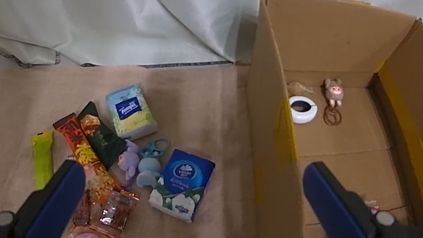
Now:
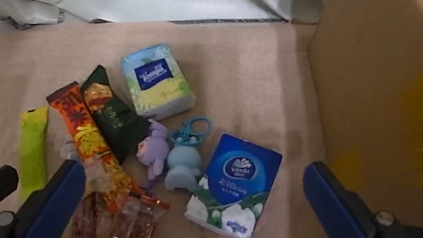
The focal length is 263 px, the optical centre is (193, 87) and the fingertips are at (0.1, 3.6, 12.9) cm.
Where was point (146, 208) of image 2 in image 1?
[124, 199]
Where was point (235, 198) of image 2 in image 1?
[180, 190]
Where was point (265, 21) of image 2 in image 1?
[214, 63]
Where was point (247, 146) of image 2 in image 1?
[190, 157]
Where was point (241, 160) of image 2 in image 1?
[185, 166]
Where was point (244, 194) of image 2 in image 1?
[186, 188]
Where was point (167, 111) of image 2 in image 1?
[138, 134]
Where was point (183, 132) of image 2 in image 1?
[149, 148]
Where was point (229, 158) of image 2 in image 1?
[178, 164]
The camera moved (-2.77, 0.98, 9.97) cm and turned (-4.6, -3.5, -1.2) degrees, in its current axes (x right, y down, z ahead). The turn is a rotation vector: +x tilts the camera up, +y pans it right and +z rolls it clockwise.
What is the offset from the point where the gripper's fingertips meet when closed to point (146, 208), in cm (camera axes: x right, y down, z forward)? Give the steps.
Match in image 1: (124, 199)
Lens distortion: too large to triangulate
Depth by eye ≈ 18.0 cm
Right of the camera ≈ -3.6 cm
Down from the camera ≈ 9.1 cm
From the fingertips = (right, down, depth) - fingertips = (-3.6, 9.1, 18.0) - (0.1, 3.6, 12.9) = (-3.7, 5.5, 5.1) cm
Between the fingers? no
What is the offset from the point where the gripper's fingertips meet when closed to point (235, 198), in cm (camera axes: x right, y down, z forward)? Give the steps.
Match in image 1: (180, 190)
Lens distortion: too large to triangulate
Depth by eye ≈ 16.4 cm
Right of the camera ≈ 2.8 cm
Down from the camera ≈ 7.5 cm
From the fingertips = (right, down, depth) - fingertips = (2.8, 7.5, 16.4) - (0.1, 3.6, 12.9) = (2.7, 3.9, 3.5) cm
Between the fingers? no
